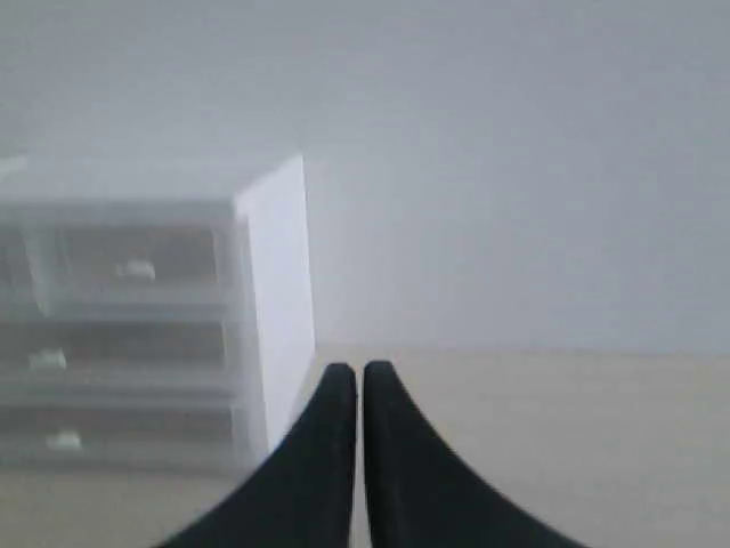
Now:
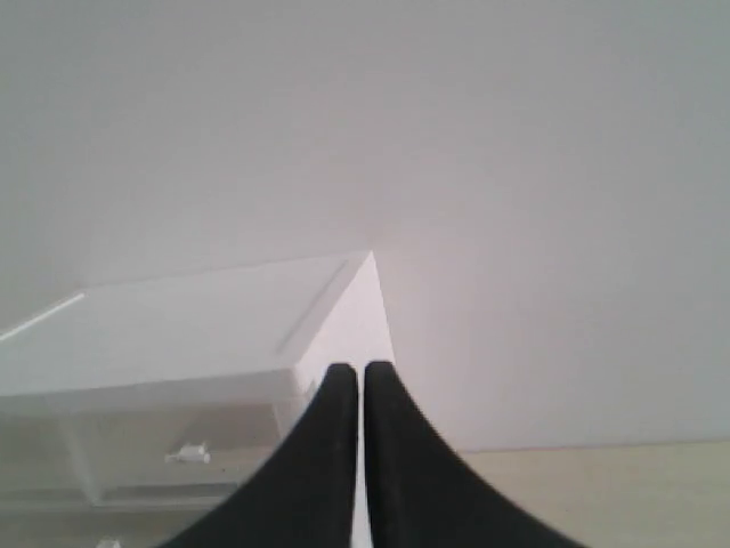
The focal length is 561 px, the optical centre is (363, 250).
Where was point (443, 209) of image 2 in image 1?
[366, 127]
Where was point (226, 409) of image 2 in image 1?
[172, 236]
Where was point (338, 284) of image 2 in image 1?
[271, 170]
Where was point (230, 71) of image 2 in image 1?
out of view
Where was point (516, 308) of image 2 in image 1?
[414, 219]
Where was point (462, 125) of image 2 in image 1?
[389, 56]
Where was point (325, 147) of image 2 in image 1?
[272, 59]
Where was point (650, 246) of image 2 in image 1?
[522, 177]
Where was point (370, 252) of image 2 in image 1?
[300, 157]
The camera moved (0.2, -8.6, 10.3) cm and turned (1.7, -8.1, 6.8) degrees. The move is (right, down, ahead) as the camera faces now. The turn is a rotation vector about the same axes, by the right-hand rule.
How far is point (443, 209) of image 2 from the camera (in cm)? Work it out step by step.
Match in image 1: (366, 127)
Lens distortion: small
Corrected for the turn = (366, 127) rotated by (-1.7, 8.1, -6.8) degrees = (432, 139)
Parallax in y = 139 - 209 = -70 px
Pixels from centre = 139 - 250 = -111 px
Depth = (focal length × move down - pixels from centre × move ahead) / parallax = (561 × (-8.6) - (-111) × 10.3) / (-70) = (-4824.6 - (-1143.3)) / (-70) = -3681.3 / (-70) = 52.6 cm
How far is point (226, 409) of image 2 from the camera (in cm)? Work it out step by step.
Match in image 1: (172, 236)
Lens distortion: small
Corrected for the turn = (172, 236) rotated by (-1.7, 8.1, -6.8) degrees = (257, 270)
Parallax in y = 270 - 409 = -139 px
Pixels from centre = 270 - 250 = 20 px
Depth = (focal length × move down - pixels from centre × move ahead) / parallax = (561 × (-8.6) - 20 × 10.3) / (-139) = (-4824.6 - 206) / (-139) = -5030.6 / (-139) = 36.2 cm
